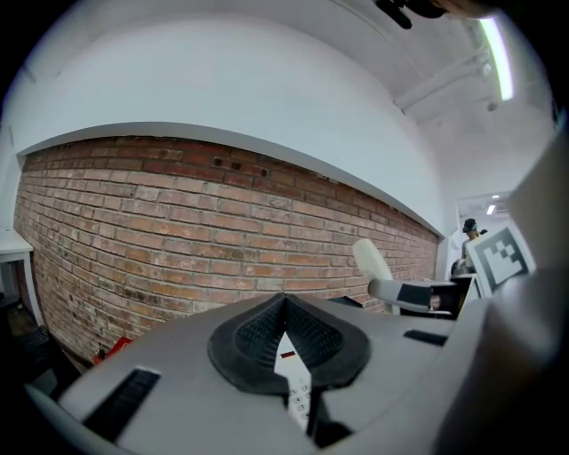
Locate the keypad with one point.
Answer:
(298, 391)

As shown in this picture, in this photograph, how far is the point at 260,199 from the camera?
1.784ft

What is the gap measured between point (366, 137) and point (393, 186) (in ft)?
1.110

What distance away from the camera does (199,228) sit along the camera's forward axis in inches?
17.97

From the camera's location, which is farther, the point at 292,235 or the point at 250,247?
the point at 292,235

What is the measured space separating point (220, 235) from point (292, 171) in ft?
1.366

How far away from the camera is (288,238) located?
0.579 meters

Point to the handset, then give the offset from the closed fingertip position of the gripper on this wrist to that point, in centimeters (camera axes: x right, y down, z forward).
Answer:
(372, 260), offset (11.8, -0.5, 5.9)

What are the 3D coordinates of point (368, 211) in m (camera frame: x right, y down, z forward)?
(0.538, -0.098, 0.777)

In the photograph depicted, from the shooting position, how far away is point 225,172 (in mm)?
496

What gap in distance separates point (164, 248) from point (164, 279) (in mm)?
123

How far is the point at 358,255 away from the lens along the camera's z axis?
7.62 inches

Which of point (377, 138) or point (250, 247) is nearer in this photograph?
point (250, 247)

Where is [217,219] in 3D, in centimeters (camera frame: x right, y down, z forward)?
(-25.7, -2.8, 48.1)

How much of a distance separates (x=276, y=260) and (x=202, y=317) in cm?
50.2

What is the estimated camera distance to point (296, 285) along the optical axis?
1.912 ft

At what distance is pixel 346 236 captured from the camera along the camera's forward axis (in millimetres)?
699

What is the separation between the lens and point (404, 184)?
29.54 inches

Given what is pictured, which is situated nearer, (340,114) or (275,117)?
(275,117)
